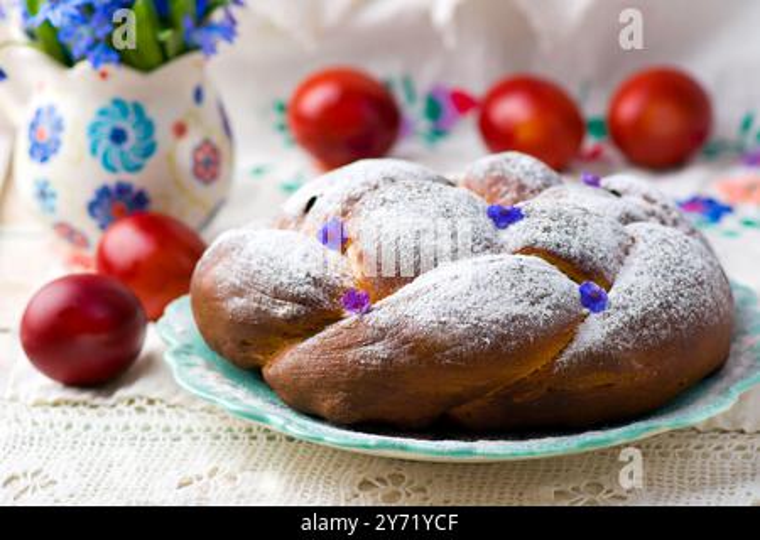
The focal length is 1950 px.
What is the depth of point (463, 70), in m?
1.271
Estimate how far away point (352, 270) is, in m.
0.800
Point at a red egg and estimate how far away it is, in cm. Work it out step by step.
Location: (83, 329)
Edge pixels: (21, 338), (146, 321)
Apparent span = sqrt((146 - 21)^2 + (338 - 321)^2) = 126 px
Physical span: about 5.6 cm
Distance = focal length * physical span / apparent span = 1950 * 5.6 / 126 = 86.7 cm
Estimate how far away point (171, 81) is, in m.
1.014
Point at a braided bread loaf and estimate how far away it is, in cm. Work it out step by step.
Location: (470, 296)
Edge pixels: (191, 291), (728, 301)
Apparent span = sqrt((728 - 191)^2 + (301 - 291)^2) = 537 px
Physical span: about 21.7 cm
Distance = focal length * physical span / apparent span = 1950 * 21.7 / 537 = 78.8 cm
